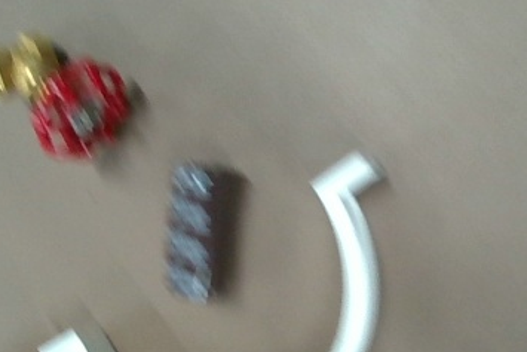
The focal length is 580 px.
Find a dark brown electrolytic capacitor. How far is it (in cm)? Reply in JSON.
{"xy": [207, 190], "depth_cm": 26.3}
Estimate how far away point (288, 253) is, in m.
0.280
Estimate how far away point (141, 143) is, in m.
0.300
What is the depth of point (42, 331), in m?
0.326
